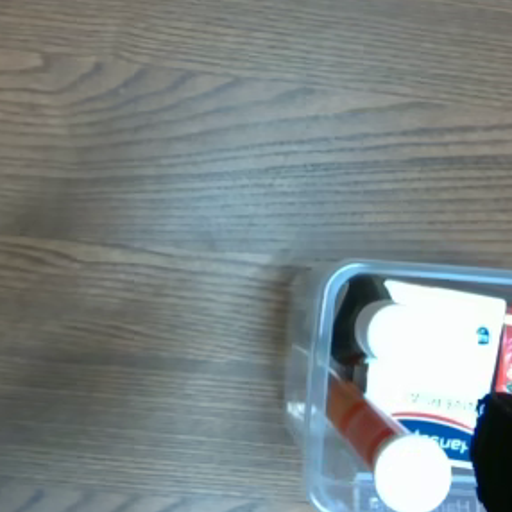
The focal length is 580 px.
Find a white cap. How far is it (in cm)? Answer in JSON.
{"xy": [412, 464], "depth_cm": 25.5}
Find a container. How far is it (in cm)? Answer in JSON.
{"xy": [337, 475], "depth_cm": 32.2}
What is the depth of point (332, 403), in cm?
33.4
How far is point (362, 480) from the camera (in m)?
0.31
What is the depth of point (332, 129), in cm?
40.1
